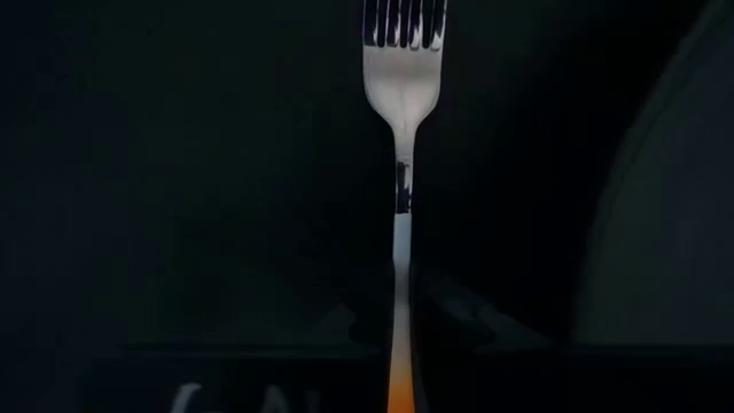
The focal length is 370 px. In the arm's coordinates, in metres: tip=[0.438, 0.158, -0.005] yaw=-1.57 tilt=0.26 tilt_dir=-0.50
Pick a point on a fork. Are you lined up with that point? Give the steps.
Fork: at (400, 172)
Going straight down, the gripper lands at: (403, 274)
Gap right in the picture ~ -0.002 m
Gap up in the picture ~ 0.030 m
Picture right, in the arm's axes = (cos(yaw), sin(yaw)) = (cos(-1.57), sin(-1.57)) = (0.001, -1.000)
Picture up, in the arm's axes = (-sin(yaw), cos(yaw)) = (1.000, 0.001)
Move = gap right * picture right + gap up * picture up = -0.002 * (0.001, -1.000) + 0.030 * (1.000, 0.001) = (0.030, 0.002) m
Target = tip + move = (0.438, 0.158) + (0.030, 0.002) = (0.468, 0.160) m
Distance to move = sqrt(0.030**2 + 0.002**2) = 0.030 m
Lined up (within 0.02 m)? 0.030 >= 0.02, so no
